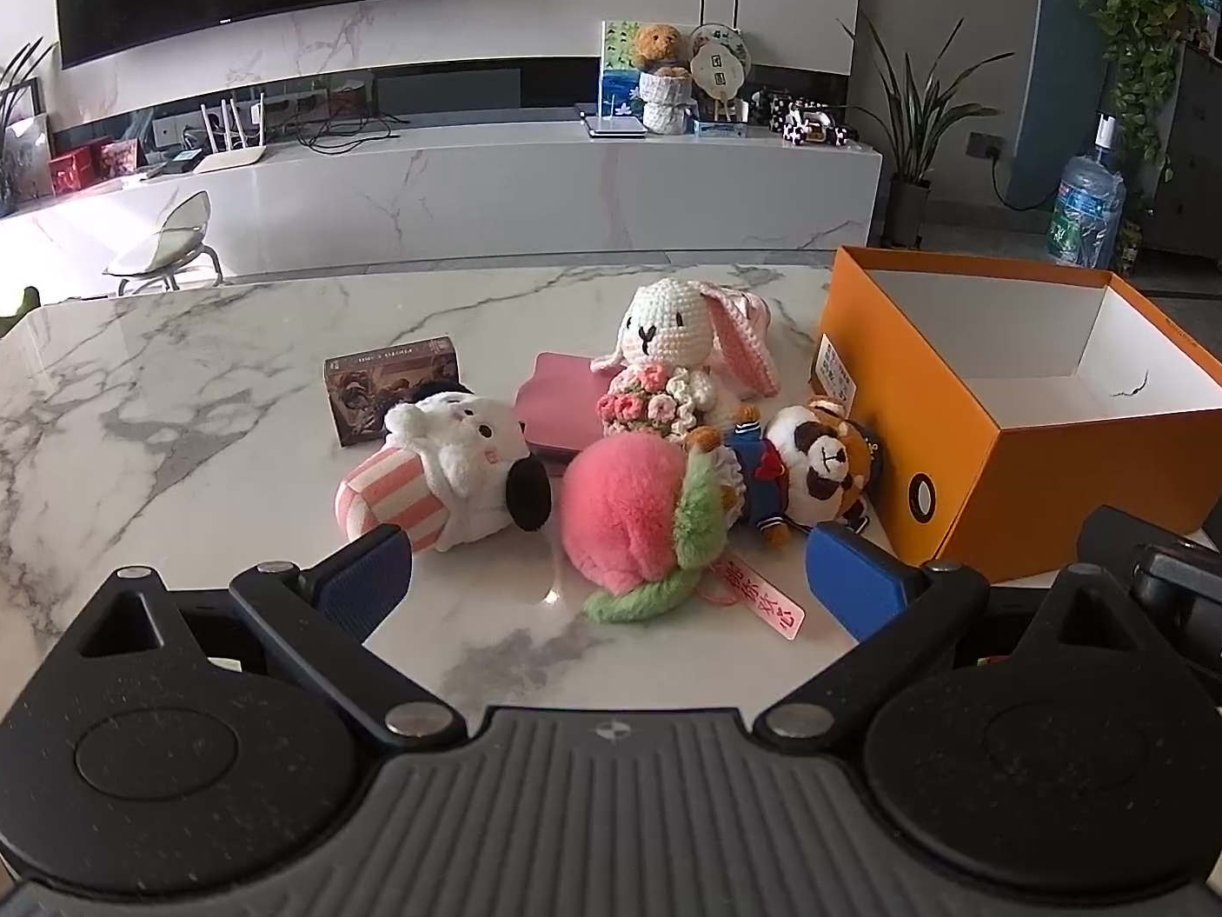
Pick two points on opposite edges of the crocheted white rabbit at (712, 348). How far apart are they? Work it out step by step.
Physical size ≈ 10.0 cm
Endpoints: (626, 313), (776, 374)
Size in pixels = √((776 - 626)² + (374 - 313)²) = 162 px
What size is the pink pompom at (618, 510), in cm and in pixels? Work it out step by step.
Physical size ≈ 8.0 cm
Endpoints: (611, 592), (626, 433)
Size in pixels = √((626 - 611)² + (592 - 433)²) = 160 px
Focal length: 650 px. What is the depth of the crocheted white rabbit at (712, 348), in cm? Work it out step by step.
Distance = focal length × physical size / size in pixels = 650 × 10.0 / 162 = 40.1 cm
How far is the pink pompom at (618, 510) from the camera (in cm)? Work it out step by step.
Distance = focal length × physical size / size in pixels = 650 × 8.0 / 160 = 32.5 cm
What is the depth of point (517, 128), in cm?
169.1
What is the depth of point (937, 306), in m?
0.463
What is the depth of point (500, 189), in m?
1.595
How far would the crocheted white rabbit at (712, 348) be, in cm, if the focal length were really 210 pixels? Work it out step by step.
Distance = focal length × physical size / size in pixels = 210 × 10.0 / 162 = 13.0 cm
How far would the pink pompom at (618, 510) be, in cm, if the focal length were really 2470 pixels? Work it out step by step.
Distance = focal length × physical size / size in pixels = 2470 × 8.0 / 160 = 123.5 cm
